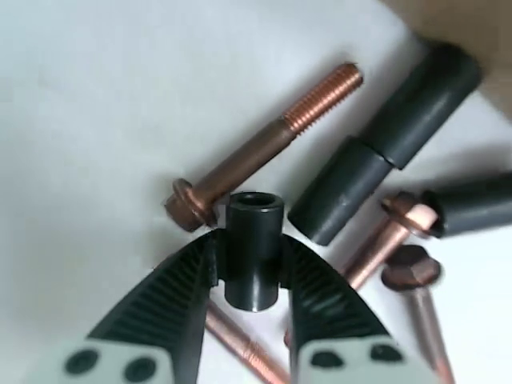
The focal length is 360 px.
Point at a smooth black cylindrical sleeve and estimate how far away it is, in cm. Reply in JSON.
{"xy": [251, 221], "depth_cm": 10.9}
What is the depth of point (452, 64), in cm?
10.1
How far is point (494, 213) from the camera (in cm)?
11.2
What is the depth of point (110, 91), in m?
0.12
